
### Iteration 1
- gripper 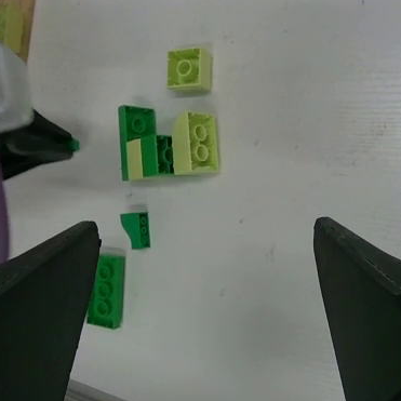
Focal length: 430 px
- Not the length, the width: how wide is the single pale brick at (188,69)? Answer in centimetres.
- 3.7 centimetres
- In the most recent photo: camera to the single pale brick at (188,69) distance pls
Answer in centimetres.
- 35.5 centimetres

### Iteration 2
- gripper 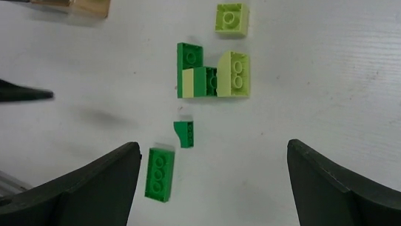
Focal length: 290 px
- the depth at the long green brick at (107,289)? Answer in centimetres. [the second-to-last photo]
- 37.8 centimetres
